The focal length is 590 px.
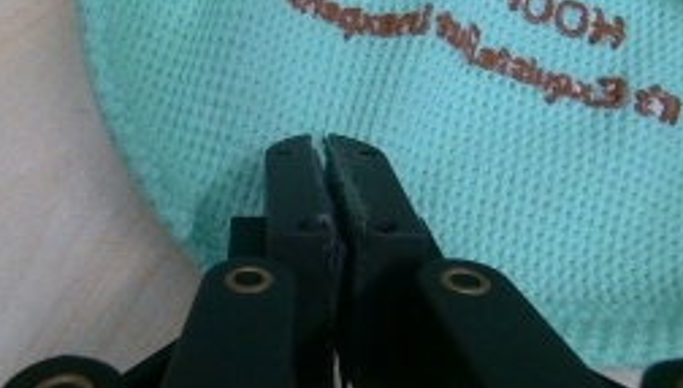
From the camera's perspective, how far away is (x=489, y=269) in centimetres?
7.5

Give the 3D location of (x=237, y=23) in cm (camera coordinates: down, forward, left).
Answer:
(-3.1, 10.2, 1.9)

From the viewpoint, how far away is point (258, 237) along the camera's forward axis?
0.08m

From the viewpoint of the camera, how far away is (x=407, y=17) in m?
0.11

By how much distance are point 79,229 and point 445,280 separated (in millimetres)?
71

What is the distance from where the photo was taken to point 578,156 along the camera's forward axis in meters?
0.10

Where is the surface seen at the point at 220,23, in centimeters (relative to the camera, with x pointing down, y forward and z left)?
(-3.1, 10.2, 2.2)

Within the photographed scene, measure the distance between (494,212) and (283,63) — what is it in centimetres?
4.4

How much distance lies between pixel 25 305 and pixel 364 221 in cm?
6.7

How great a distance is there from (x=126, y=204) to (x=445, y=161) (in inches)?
2.28

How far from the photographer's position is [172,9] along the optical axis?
102 millimetres

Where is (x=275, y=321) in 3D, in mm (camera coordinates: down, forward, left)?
(13, 63, 7)

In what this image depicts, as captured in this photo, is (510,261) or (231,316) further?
(510,261)

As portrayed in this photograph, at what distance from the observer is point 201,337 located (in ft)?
0.20

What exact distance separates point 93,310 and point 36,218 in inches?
0.82

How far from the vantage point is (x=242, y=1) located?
0.10m

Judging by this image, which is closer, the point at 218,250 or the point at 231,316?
the point at 231,316

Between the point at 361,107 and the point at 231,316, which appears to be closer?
the point at 231,316

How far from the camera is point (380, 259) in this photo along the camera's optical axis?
75 mm

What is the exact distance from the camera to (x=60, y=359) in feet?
0.20

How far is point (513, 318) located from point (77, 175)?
0.272ft
